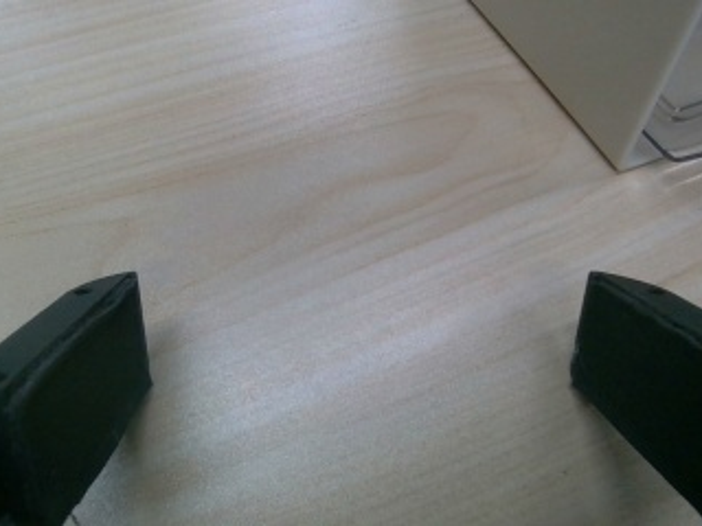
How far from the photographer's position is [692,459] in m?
0.07

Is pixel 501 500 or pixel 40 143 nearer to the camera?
pixel 501 500

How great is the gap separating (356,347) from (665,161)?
9.7cm

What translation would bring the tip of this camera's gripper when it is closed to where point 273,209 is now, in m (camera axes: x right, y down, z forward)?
(-0.020, -0.020, 0.003)

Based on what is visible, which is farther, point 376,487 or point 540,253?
point 540,253

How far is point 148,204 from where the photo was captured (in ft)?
0.37

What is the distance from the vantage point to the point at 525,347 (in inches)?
4.09

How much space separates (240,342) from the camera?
99 millimetres

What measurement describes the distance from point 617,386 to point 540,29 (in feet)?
0.33

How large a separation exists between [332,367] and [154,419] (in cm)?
3.7

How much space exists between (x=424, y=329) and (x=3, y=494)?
0.08 metres

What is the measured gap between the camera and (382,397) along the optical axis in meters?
0.10

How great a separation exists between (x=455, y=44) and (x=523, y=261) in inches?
2.97

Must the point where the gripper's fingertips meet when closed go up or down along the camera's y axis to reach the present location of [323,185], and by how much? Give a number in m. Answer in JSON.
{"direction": "up", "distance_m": 0.026}

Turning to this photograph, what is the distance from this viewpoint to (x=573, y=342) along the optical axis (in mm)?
105

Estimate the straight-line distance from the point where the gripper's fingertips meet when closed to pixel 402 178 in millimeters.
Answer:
32

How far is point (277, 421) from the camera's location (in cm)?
9.3

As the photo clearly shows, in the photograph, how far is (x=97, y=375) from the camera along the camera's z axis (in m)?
0.07

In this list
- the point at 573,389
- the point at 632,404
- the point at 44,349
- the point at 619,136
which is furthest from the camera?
the point at 619,136

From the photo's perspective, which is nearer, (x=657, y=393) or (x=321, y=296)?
(x=657, y=393)

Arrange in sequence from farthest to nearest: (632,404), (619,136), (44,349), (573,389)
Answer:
(619,136), (573,389), (632,404), (44,349)

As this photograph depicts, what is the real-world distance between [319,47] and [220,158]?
5.1 cm

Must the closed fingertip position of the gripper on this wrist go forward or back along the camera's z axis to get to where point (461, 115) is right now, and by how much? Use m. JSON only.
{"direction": "forward", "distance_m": 0.022}

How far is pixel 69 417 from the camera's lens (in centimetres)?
5.9

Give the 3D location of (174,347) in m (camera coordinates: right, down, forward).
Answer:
(-0.037, 0.018, 0.098)

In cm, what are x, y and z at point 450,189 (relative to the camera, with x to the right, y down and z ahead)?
(2.5, -1.9, 12.2)

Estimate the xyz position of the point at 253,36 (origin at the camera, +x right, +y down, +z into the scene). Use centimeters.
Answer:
(-3.1, -7.1, 14.5)
